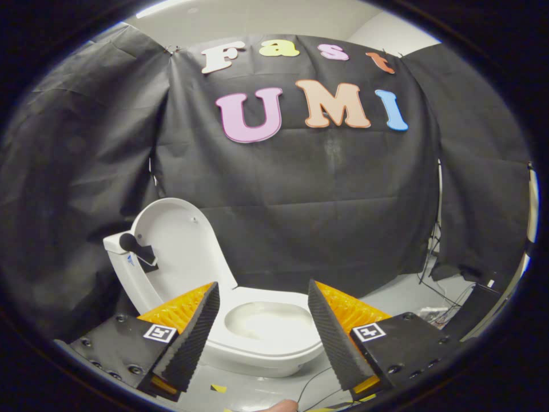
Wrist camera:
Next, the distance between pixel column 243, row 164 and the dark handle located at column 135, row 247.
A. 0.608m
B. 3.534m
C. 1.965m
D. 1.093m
A

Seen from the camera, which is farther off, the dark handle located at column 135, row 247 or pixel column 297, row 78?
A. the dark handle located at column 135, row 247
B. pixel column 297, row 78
B

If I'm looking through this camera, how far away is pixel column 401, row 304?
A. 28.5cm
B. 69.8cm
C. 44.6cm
B

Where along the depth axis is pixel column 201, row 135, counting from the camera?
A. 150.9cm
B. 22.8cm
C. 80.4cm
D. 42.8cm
C

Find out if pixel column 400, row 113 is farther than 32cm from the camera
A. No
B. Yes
B

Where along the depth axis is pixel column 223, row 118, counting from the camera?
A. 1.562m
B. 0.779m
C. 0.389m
B

